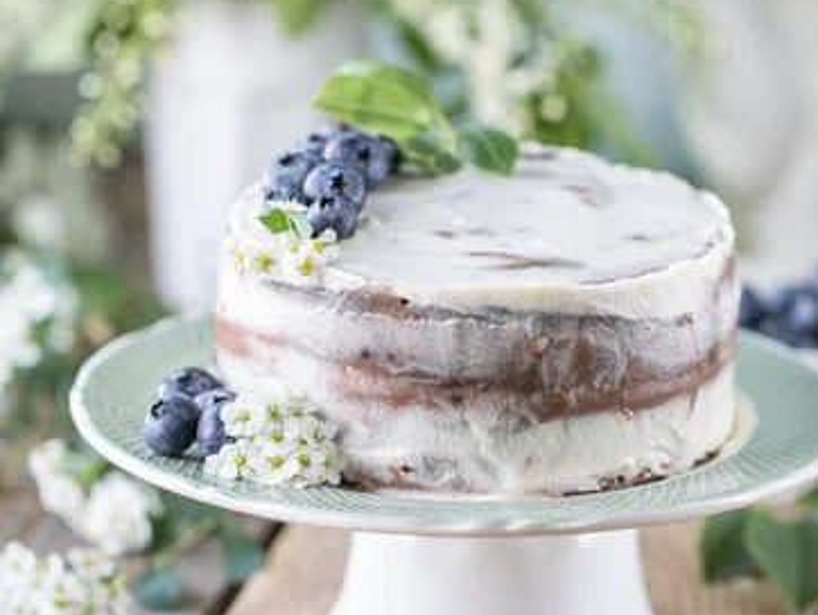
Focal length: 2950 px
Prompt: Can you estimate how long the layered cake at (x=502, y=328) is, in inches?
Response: Roughly 5.2 in.

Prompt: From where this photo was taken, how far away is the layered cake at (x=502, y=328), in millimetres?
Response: The camera is 745 mm from the layered cake at (x=502, y=328).

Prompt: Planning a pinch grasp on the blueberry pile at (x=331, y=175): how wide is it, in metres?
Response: Something like 0.038 m.

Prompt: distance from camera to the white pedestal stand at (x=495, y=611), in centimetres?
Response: 80.5 cm.

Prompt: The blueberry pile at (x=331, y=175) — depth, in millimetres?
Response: It's 778 mm away.

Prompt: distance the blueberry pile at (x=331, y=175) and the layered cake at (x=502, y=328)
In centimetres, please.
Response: I get 6.8 cm.

